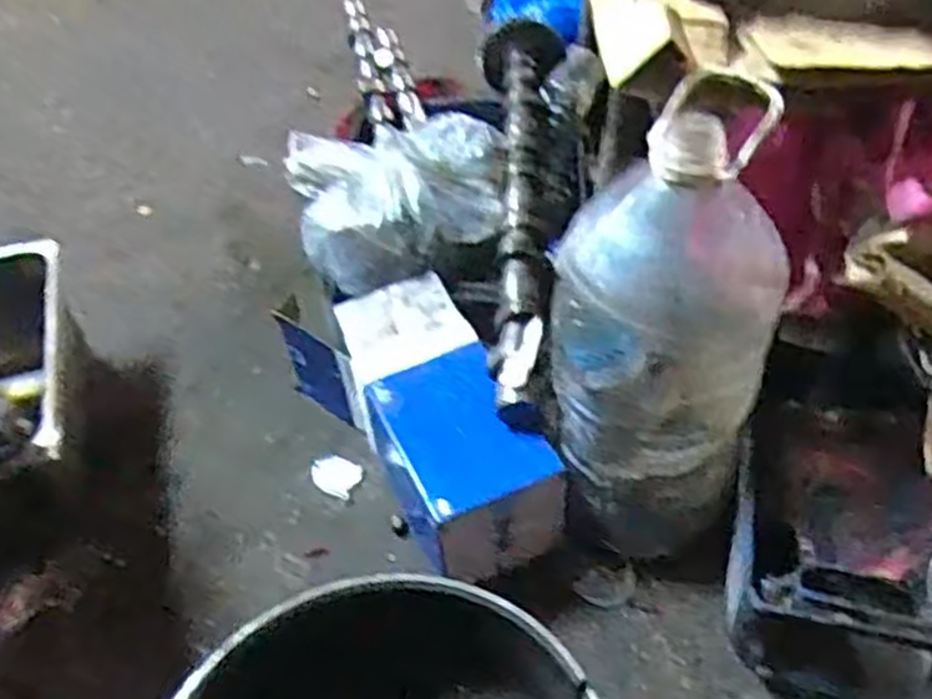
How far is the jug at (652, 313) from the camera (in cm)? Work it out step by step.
Endpoints: (689, 73), (671, 556)
Physical span ≈ 38.2 cm
Span in pixels = √((689 − 671)² + (556 − 73)²) = 483 px
Focal length ≈ 910 px
Depth = focal length × physical span ÷ span in pixels = 910 × 38.2 ÷ 483 = 72.0 cm
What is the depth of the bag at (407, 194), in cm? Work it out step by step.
Endpoints: (284, 176), (501, 176)
Physical span ≈ 22.6 cm
Span in pixels = 501 − 284 = 217 px
Depth = focal length × physical span ÷ span in pixels = 910 × 22.6 ÷ 217 = 94.8 cm
